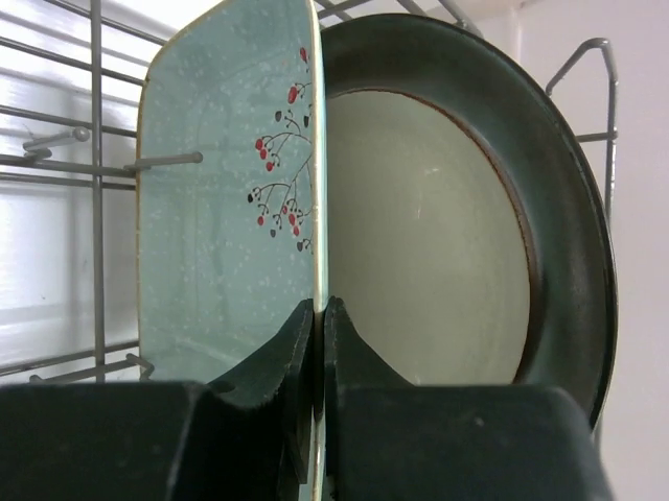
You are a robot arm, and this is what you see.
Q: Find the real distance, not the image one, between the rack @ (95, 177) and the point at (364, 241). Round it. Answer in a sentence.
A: The segment joining the rack @ (95, 177) and the point at (364, 241) has a length of 16 centimetres.
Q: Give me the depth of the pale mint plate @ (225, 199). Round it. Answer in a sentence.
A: By my estimate, the pale mint plate @ (225, 199) is 19 centimetres from the camera.
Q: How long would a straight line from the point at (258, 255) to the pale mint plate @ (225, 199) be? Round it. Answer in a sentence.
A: Taking depth into account, the point at (258, 255) and the pale mint plate @ (225, 199) are 3 centimetres apart.
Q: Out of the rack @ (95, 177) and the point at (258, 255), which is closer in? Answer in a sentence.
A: Depth-wise, of the rack @ (95, 177) and the point at (258, 255), the nearer is the point at (258, 255).
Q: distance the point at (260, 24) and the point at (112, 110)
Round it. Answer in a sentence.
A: The distance from the point at (260, 24) to the point at (112, 110) is 12 centimetres.
